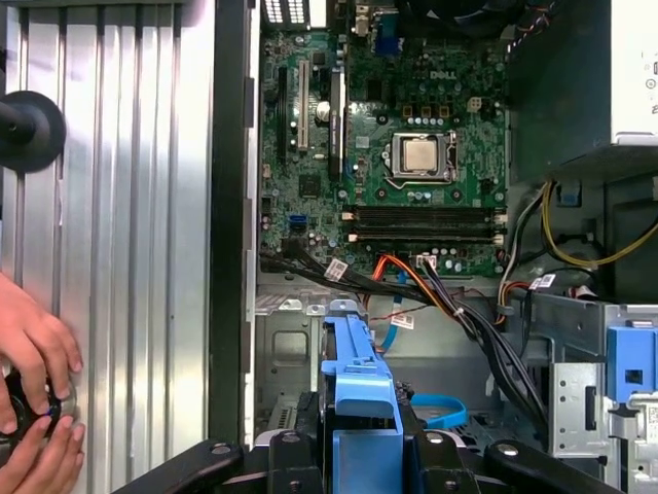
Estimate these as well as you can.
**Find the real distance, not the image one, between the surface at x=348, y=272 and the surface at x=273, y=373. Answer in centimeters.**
15.2 centimeters.

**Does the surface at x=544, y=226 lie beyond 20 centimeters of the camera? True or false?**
True.

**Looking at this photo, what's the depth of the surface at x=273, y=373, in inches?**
16.3 inches.

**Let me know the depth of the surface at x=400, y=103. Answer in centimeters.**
40.6 centimeters.

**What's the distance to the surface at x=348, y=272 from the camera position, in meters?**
0.332 meters.

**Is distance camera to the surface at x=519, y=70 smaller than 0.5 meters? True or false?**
True.

